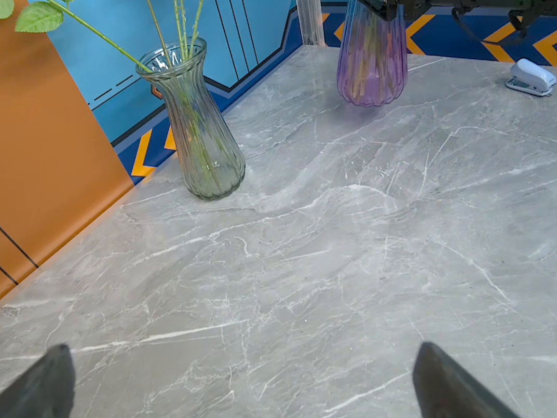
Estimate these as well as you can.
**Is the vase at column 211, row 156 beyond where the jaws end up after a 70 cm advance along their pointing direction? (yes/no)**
no

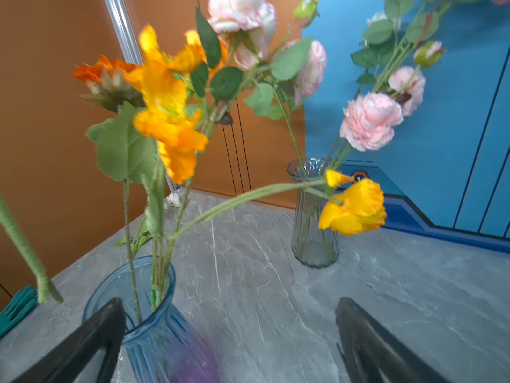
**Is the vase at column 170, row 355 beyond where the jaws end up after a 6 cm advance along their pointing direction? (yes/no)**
yes

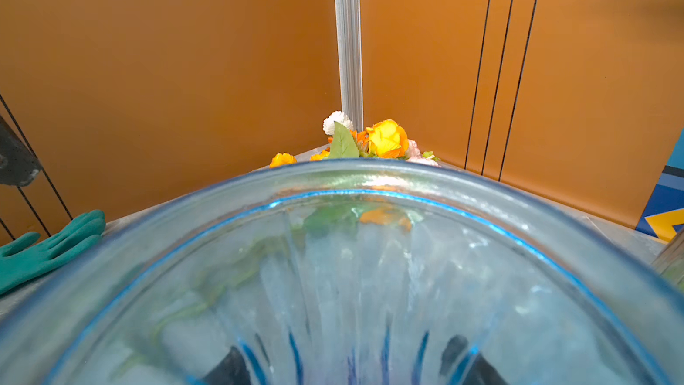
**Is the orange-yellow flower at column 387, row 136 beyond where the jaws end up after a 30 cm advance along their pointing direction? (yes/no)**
yes

